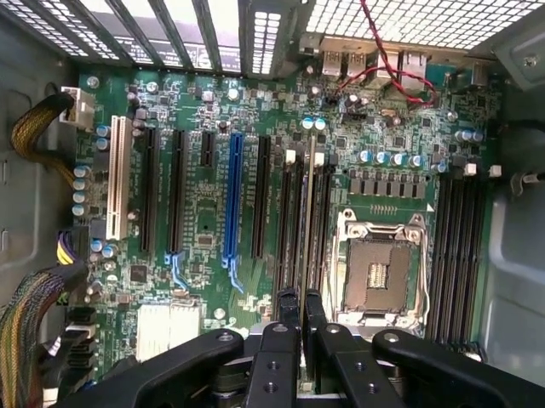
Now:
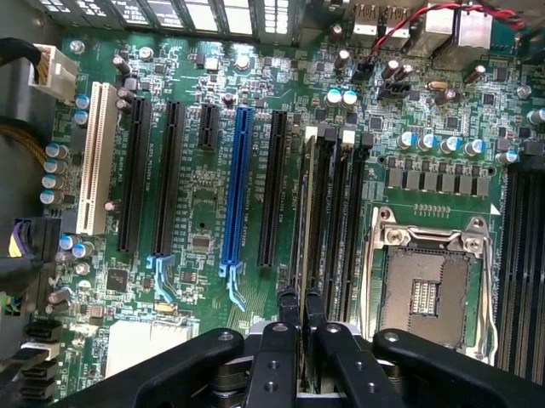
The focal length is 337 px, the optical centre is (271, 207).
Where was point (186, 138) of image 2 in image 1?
[190, 158]
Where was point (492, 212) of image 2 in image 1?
[428, 209]
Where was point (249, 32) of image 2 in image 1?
[239, 70]
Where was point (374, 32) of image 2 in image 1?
[338, 73]
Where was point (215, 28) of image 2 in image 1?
[210, 65]
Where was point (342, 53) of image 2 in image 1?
[314, 89]
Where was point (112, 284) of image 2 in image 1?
[135, 277]
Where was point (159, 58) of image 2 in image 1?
[163, 91]
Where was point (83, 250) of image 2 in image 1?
[111, 251]
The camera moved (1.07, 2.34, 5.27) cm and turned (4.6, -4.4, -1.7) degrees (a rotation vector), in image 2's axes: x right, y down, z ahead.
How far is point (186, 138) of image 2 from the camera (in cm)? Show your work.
Same point in image 1: (190, 158)
Lens distortion: small
With the camera's turn undone = (190, 158) rotated by (-4.6, 4.4, 1.7) degrees = (219, 184)
Parallax in y = 184 − 138 = 46 px
Pixels from centre = 184 − 207 = -23 px
Depth = (focal length × move down − pixels from centre × move ahead) / parallax = (337 × 2.34 − (-23) × 5.27) / 46 = (788.58 − (-121.21)) / 46 = 909.79 / 46 = 19.8 cm
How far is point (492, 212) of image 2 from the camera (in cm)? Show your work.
Same point in image 1: (428, 209)
Lens distortion: small
With the camera's turn undone = (428, 209) rotated by (-4.6, 4.4, 1.7) degrees = (461, 242)
Parallax in x = 461 − 492 = -31 px
Pixels from centre = 461 − 271 = 190 px
Depth = (focal length × move right − pixels from centre × move ahead) / parallax = (337 × 1.07 − 190 × 5.27) / (-31) = (360.59 − 1001.3) / (-31) = -640.71 / (-31) = 20.7 cm
